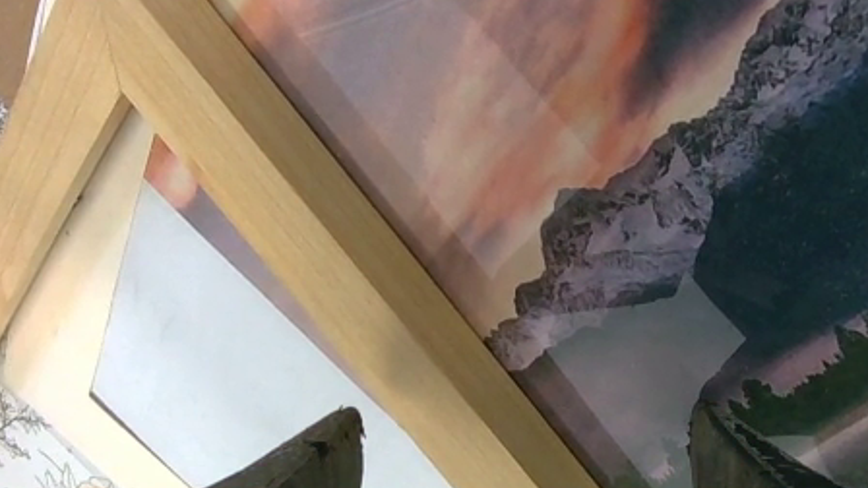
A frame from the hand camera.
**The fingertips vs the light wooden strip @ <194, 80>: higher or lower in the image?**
In the image, the fingertips appear lower than the light wooden strip @ <194, 80>.

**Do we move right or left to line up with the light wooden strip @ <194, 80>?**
I'd say left.

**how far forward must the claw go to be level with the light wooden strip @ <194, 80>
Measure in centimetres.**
About 5.1 centimetres.

